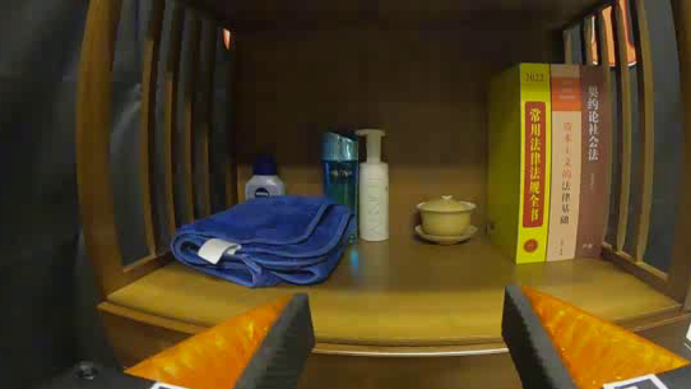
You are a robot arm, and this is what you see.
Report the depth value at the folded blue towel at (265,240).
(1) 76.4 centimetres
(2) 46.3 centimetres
2
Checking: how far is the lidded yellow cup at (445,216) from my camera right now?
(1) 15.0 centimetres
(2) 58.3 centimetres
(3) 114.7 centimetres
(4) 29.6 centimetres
2
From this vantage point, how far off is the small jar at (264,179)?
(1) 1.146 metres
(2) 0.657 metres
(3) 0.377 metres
2
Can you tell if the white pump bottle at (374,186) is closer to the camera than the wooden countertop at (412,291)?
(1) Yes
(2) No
2
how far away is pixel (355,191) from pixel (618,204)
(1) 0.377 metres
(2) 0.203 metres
1
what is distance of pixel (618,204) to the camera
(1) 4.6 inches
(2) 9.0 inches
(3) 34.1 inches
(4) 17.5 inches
4
